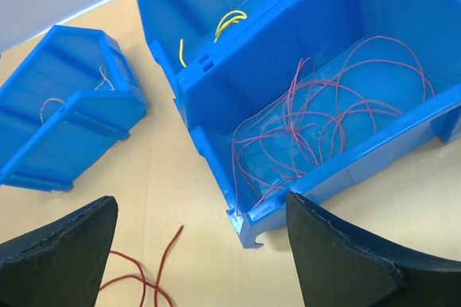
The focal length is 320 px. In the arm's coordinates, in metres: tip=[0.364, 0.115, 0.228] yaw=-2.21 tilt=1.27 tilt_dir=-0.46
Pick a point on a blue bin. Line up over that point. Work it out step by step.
Blue bin: pixel (32, 150)
Spot straight below the gripper: (306, 239)
Error right in the picture ≈ -0.310 m
Error up in the picture ≈ 0.119 m
Picture right, in the arm's axes = (cos(yaw), sin(yaw)) = (cos(-2.21), sin(-2.21)) = (-0.597, -0.803)
Picture up, in the arm's axes = (-sin(yaw), cos(yaw)) = (0.803, -0.597)
Move = error right · picture right + error up · picture up = -0.310 · (-0.597, -0.803) + 0.119 · (0.803, -0.597) = (0.281, 0.178) m
Goal = tip + move = (0.364, 0.115) + (0.281, 0.178) = (0.645, 0.293) m
Length of the move = √(0.281² + 0.178²) = 0.333 m
Already lined up (within 0.02 m)? 0.333 ≥ 0.02, so no
